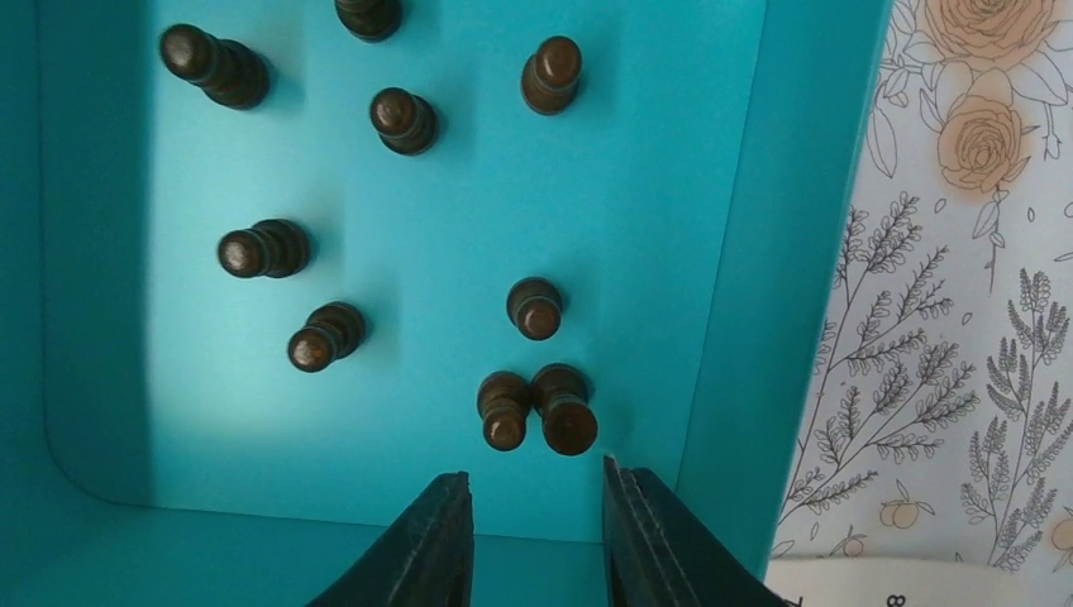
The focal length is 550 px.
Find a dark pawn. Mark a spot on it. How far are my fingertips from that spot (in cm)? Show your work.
Where the fingertips would meet: at (549, 501), depth ≈ 9.5 cm
Dark pawn: at (210, 62), depth ≈ 11.7 cm
Ahead = object depth − fingertip depth = 11.7 − 9.5 = 2.2 cm
Right of the fingertips ≈ -7.4 cm
Down from the fingertips ≈ -8.8 cm
Distance = √(ahead² + right² + down²) = √(2.2² + (-7.4)² + (-8.8)²) = 11.7 cm
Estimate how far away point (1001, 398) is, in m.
0.175
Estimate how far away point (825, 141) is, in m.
0.109
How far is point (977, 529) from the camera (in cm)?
18.3
